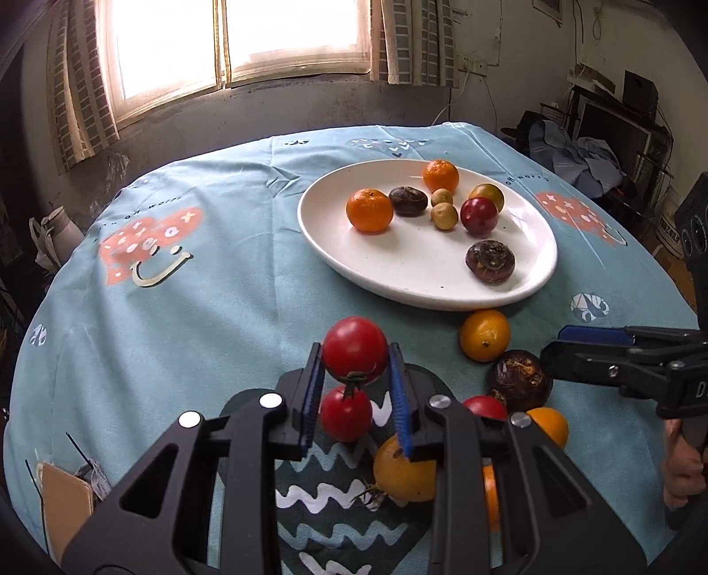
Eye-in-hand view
Operator: Ignore everything else; how wide is the smooth orange fruit at <370, 208>, in millimeters?
Robot: Roughly 44 mm.
Operator: From the white plate at <414, 264>, how far is the smooth orange fruit at <370, 208>, in millimeters?
Robot: Roughly 64 mm.
Operator: What's the distance from my viewpoint to the small red tomato at <478, 212>, in millimeters?
Robot: Roughly 236 mm.
